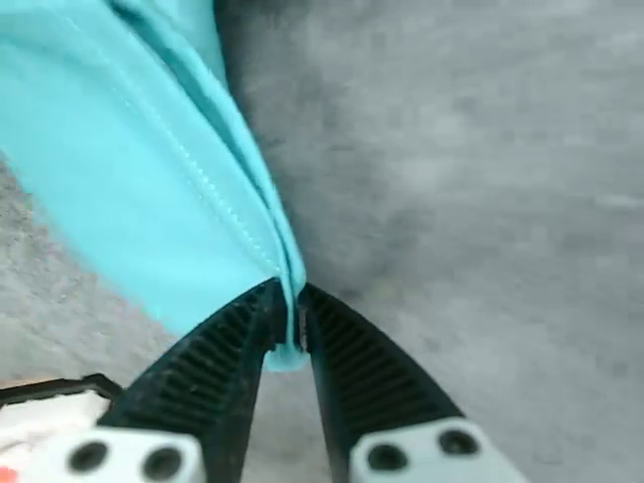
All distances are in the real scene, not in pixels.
[INFO] line length point 548,86 to point 288,418: 17.1 centimeters
[INFO] sensor-to-point 231,79 distance: 14.1 centimeters
[INFO] Euclidean distance point 231,79 to point 224,341: 8.1 centimeters
